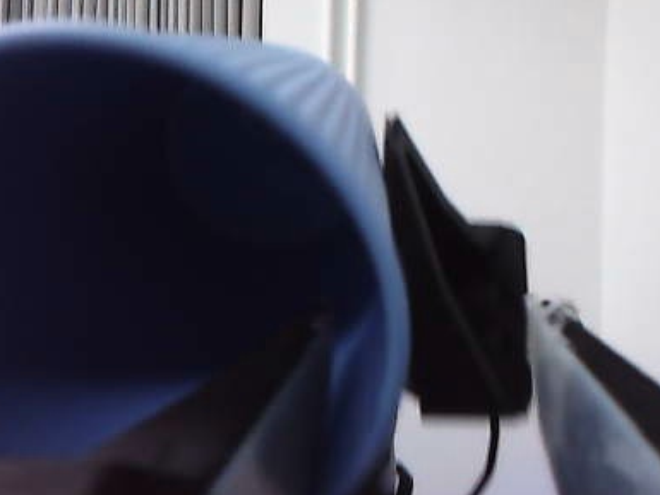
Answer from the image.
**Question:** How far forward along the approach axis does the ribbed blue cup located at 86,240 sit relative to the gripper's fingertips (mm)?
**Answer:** 20 millimetres.

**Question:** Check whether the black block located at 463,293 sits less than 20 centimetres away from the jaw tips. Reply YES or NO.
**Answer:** YES.

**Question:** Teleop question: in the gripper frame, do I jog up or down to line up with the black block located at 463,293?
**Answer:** Down.

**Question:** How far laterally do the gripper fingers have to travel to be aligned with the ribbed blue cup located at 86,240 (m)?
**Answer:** Left by 0.064 metres.

